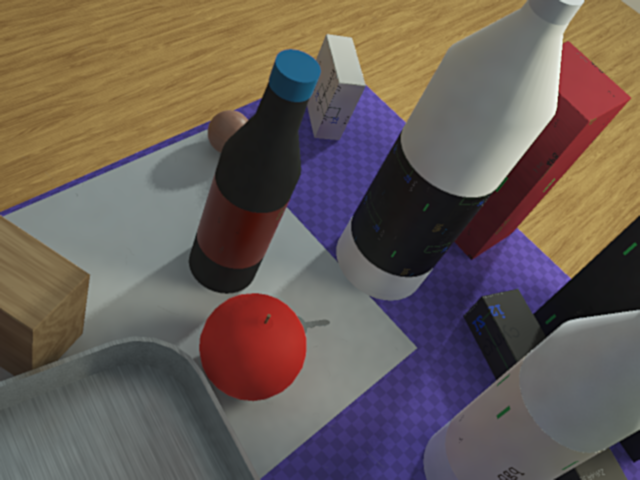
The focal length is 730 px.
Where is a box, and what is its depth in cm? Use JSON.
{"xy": [335, 88], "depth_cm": 71.3}
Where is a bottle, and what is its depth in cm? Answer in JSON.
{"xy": [456, 148], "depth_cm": 51.9}
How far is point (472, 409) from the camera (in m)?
0.533
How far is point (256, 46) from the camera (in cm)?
230.7
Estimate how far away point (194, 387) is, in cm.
54.2
